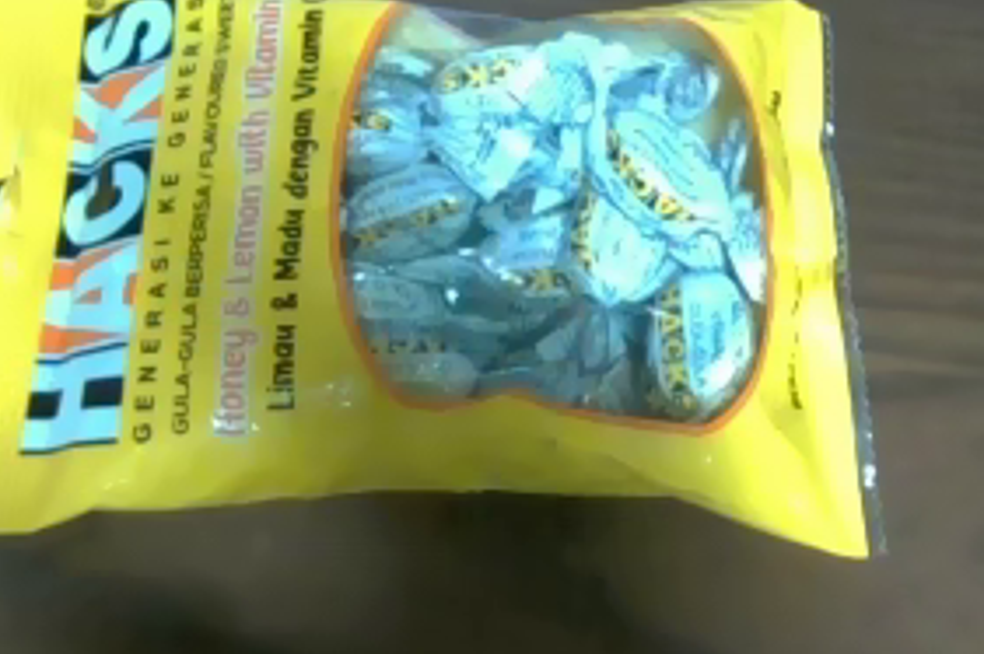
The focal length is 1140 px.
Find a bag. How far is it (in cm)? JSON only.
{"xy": [355, 246], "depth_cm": 18.6}
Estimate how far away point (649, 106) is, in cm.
19.9
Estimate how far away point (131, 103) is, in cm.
20.4
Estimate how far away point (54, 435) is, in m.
0.187
